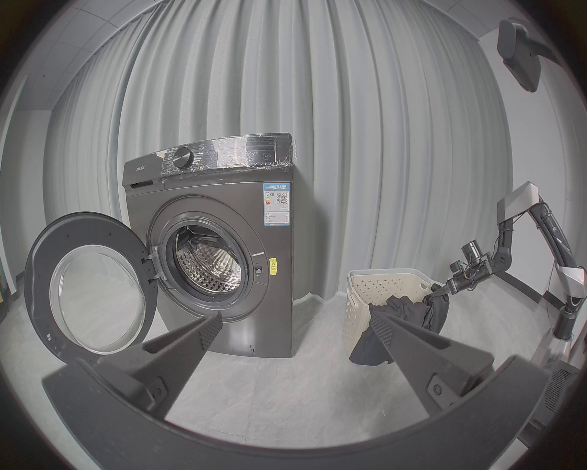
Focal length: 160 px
Query: What's the camera depth reading for pixel <210, 107>?
Result: 71.3cm
Query: What's the camera depth reading for pixel <321, 231>?
Result: 89.9cm
Query: What's the camera depth reading for pixel <317, 258>?
Result: 96.1cm
Query: What's the camera depth reading for pixel <375, 140>?
Result: 70.3cm
Query: What's the camera depth reading for pixel <396, 144>?
Result: 70.3cm
Query: What's the camera depth reading for pixel <301, 326>?
Result: 78.7cm
Query: What distance is pixel <396, 230> from the camera at?
Result: 84.2cm
